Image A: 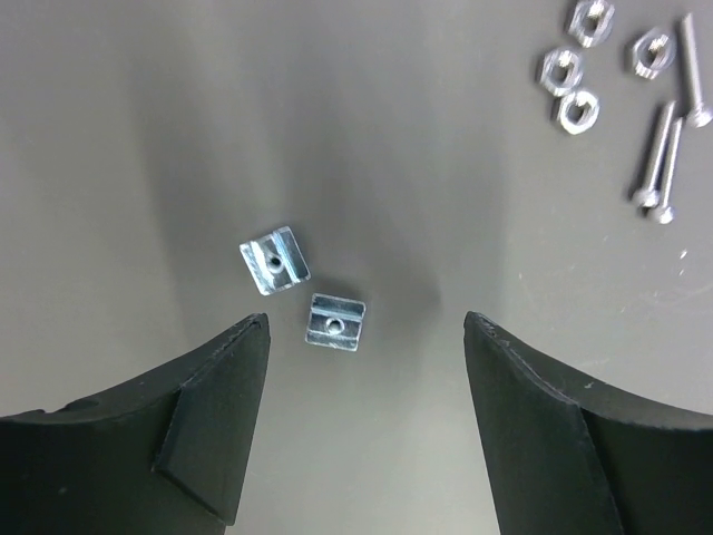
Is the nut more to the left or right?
right

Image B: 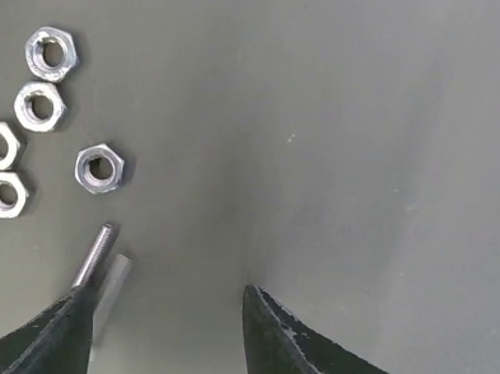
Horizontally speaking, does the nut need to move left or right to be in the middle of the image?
right

